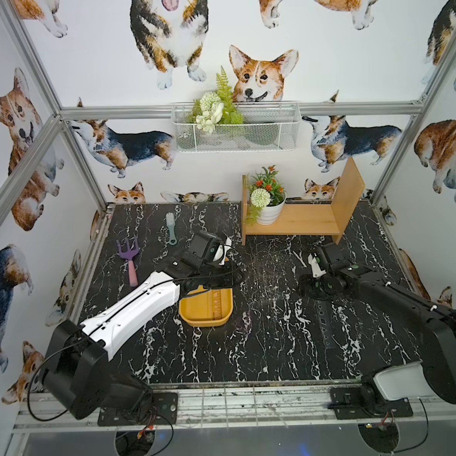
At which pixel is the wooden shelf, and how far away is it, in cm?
(296, 219), 107.9 cm
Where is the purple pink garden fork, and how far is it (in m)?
(129, 252), 1.081 m
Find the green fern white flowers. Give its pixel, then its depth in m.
(213, 109), 0.803 m
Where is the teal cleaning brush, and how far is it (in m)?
(170, 218), 1.180 m
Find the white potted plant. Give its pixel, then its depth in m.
(270, 213), 0.988 m
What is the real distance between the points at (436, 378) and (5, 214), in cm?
92.5
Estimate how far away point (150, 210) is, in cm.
122.7
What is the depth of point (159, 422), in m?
0.732
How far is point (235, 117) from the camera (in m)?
0.836
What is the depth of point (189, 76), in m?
0.883
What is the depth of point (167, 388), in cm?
80.2
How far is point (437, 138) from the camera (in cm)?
92.5
